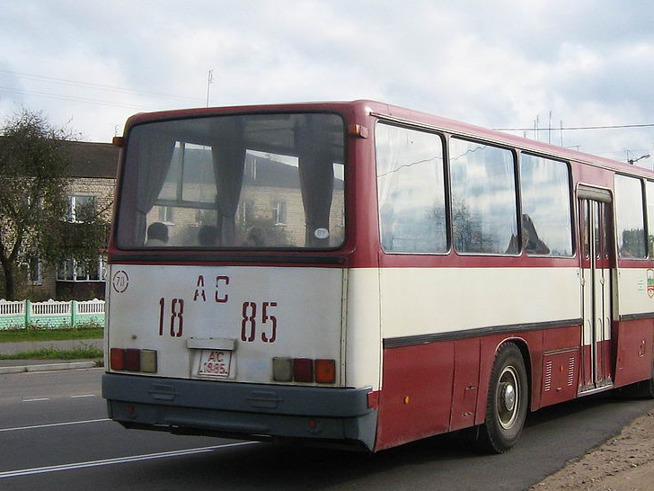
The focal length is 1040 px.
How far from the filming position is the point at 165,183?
8.98m

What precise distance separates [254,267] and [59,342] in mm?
21991

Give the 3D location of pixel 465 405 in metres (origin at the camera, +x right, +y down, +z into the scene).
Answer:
(1.25, 1.44, 9.33)

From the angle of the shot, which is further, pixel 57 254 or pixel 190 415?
pixel 57 254

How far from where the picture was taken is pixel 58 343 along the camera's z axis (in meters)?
28.7

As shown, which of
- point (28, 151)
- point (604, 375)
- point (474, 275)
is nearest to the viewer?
point (474, 275)

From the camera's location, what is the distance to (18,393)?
16796mm

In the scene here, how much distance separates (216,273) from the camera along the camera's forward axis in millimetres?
8418

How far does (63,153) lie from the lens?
3712cm

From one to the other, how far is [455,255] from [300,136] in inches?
75.1

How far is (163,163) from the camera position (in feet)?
29.6

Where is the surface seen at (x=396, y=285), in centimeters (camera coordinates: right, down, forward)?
(56, 32, 829)

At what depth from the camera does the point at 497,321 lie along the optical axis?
986 centimetres

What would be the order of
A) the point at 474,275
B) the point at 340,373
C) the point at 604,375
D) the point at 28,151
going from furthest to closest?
1. the point at 28,151
2. the point at 604,375
3. the point at 474,275
4. the point at 340,373

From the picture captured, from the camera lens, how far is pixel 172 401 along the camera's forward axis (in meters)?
8.43

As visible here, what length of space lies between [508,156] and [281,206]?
3.16 m

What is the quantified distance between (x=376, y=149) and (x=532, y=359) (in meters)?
3.47

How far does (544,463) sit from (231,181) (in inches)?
156

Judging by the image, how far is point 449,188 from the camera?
30.8ft

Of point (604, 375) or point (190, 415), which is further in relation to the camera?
point (604, 375)

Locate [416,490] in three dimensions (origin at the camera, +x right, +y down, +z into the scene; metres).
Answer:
(0.73, 2.01, 8.48)

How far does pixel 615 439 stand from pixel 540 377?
110 cm
